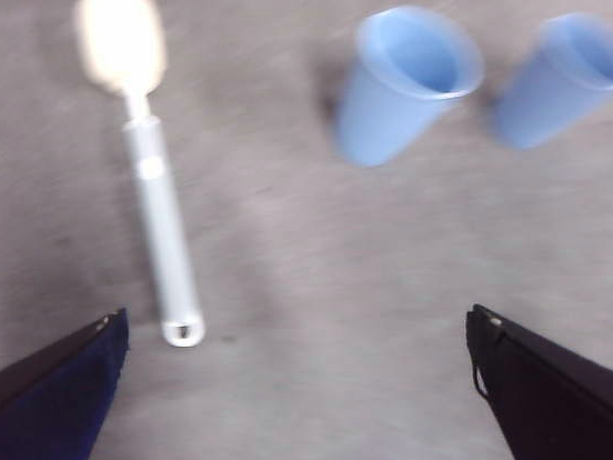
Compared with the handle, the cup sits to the right in the photo.
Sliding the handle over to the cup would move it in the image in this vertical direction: up.
